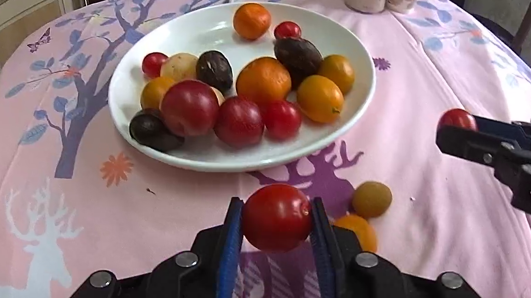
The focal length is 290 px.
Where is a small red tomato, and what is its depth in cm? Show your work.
Pixel: (283, 117)
Endpoints: (278, 100), (287, 139)
Span in the image = √((287 - 278)² + (139 - 100)²) = 40 px
True span ≈ 3.0 cm
Depth = focal length × true span / span in the image = 290 × 3.0 / 40 = 21.8 cm
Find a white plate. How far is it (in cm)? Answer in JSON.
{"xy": [205, 29], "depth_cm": 33.1}
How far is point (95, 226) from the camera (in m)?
0.182
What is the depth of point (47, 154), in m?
0.222
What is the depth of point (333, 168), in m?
0.221
